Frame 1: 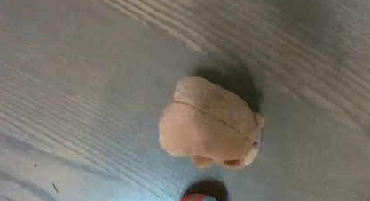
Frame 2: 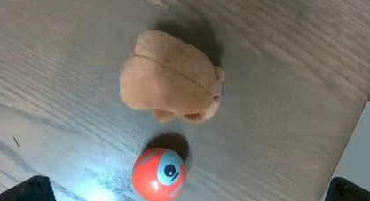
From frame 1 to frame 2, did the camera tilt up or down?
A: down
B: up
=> A: down
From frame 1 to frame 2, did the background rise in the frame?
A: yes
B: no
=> A: yes
